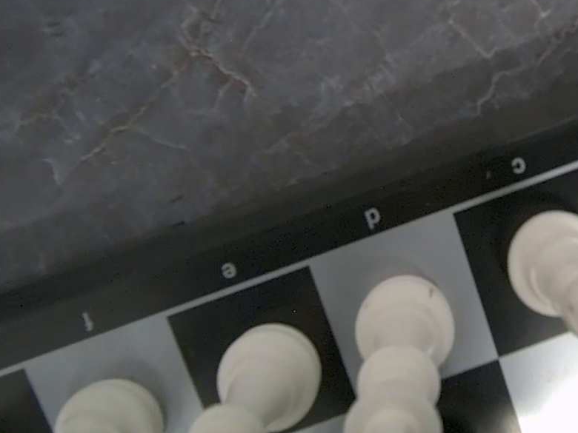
Operator: Of the two, pixel [545, 388] and pixel [195, 392], which one is farther back? Answer in a sentence.
Robot: It would be pixel [195, 392].
Operator: Need the closer of pixel [119, 332] and pixel [502, 254] to the camera. Answer in a sentence.
Robot: That would be pixel [502, 254].
Operator: What's the z-distance of pixel [348, 240] from the camera? Tell me briefly.
Robot: Approximately 10.4 centimeters.
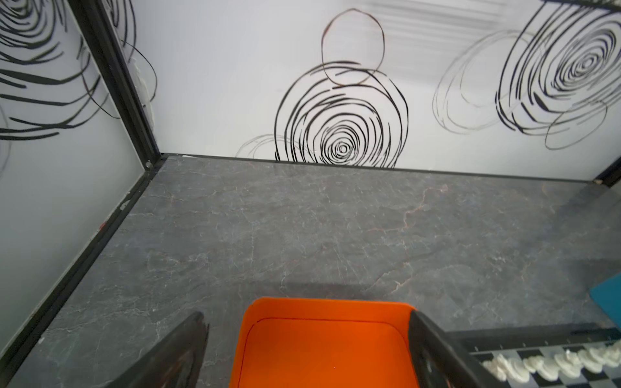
Operator: Of the two, the orange tray at pixel [329, 307] and pixel [225, 17], which one is farther back? Answer in a sentence.
Robot: It would be pixel [225, 17].
Operator: Need the closer of pixel [328, 127] and the board at pixel [538, 339] to the camera. Answer in a sentence.
Robot: That would be the board at pixel [538, 339].
Operator: What's the z-distance of pixel [348, 139] from the camera? Tell me briefly.
Robot: Approximately 51.4 centimeters.
